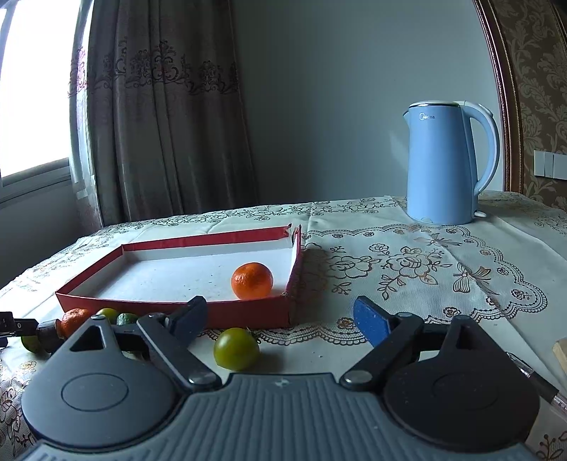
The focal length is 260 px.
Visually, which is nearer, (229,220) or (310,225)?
(310,225)

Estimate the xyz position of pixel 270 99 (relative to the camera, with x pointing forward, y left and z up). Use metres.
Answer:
(1.210, 0.052, 0.687)

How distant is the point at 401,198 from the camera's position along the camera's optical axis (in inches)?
24.18

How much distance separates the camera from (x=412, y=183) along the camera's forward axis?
468 millimetres

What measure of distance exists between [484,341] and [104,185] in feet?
3.30

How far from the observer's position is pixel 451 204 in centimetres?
40.4

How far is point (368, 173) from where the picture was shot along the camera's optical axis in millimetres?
1053

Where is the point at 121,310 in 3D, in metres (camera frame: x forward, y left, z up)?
(0.232, 0.166, -0.077)

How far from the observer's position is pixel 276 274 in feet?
1.07

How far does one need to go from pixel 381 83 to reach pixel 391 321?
1.10m

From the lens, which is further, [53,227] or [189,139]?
[189,139]

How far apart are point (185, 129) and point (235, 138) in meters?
0.37

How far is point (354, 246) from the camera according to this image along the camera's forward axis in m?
0.38

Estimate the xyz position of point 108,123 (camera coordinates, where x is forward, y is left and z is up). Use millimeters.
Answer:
(735, 611, 400)

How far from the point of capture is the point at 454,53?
669 millimetres

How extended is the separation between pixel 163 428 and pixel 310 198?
49.39 inches

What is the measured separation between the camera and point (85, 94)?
64.3cm

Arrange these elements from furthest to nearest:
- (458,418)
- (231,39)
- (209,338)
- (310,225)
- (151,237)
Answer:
1. (231,39)
2. (151,237)
3. (310,225)
4. (209,338)
5. (458,418)

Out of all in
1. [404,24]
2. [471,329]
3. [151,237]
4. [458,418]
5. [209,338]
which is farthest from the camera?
[404,24]

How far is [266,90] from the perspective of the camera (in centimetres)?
120.3

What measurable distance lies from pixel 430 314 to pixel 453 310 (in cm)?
2.6

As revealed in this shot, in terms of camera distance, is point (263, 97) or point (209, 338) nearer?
point (209, 338)

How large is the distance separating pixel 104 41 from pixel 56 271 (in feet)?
2.80
